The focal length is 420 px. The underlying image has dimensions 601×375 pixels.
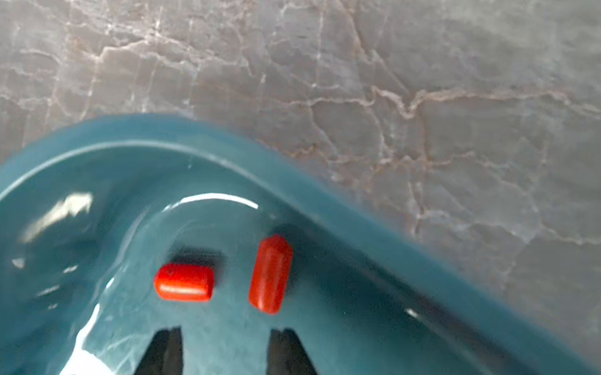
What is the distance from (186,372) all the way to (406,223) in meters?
0.081

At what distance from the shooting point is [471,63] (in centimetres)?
13.2

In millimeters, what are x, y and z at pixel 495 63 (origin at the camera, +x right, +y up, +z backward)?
(55, 35, -132)

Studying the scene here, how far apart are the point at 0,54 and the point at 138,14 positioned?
0.058 m

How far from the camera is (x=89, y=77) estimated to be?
0.447ft

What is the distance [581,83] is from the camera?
0.132 meters

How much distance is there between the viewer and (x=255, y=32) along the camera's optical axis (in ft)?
0.438

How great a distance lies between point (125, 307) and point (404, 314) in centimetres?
8.6

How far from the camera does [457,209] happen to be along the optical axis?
135 millimetres

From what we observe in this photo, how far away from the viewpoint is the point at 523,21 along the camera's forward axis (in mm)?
131

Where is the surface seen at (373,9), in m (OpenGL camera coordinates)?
(0.022, 0.052, -0.132)

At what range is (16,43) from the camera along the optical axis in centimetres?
13.7

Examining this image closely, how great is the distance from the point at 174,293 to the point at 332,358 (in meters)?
0.050

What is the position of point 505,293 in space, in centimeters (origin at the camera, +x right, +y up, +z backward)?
(5.4, -2.6, -13.6)

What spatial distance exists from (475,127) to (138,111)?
10.5cm

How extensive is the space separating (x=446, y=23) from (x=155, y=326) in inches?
4.96

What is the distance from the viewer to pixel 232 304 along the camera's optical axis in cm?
13.7

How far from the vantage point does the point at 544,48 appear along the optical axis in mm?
132
